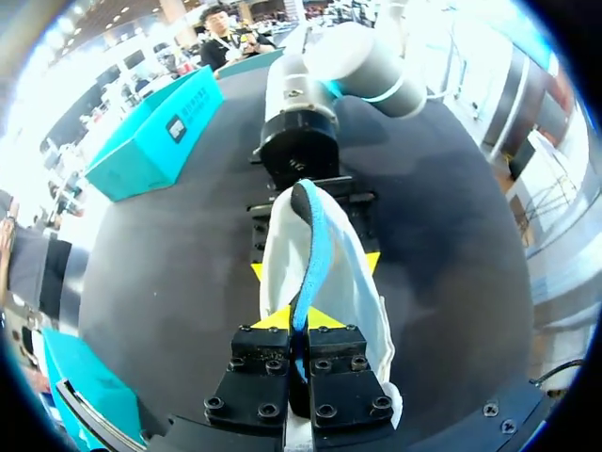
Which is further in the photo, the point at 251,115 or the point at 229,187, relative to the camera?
the point at 251,115

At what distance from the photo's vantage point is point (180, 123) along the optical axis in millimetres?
330

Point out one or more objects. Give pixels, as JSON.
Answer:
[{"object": "blue insole", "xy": [315, 240]}]

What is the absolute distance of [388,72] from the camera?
0.176 metres

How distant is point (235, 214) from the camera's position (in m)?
0.276

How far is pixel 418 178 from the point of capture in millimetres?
257

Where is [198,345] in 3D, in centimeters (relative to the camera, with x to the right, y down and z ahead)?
(-12.7, 14.4, 19.8)

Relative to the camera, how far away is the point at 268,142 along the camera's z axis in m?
0.144

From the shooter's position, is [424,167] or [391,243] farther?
[424,167]

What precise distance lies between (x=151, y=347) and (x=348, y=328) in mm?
298

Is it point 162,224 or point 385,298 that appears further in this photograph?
point 162,224

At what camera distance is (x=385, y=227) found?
9.11 inches

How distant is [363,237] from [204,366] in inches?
9.41

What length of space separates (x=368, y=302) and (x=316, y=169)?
0.119 meters

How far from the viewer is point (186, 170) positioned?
0.352 m

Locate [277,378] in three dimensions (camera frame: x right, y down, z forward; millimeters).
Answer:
(-9, 56, 60)

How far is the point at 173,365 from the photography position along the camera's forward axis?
7.25 inches

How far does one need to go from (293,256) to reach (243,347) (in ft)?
0.233
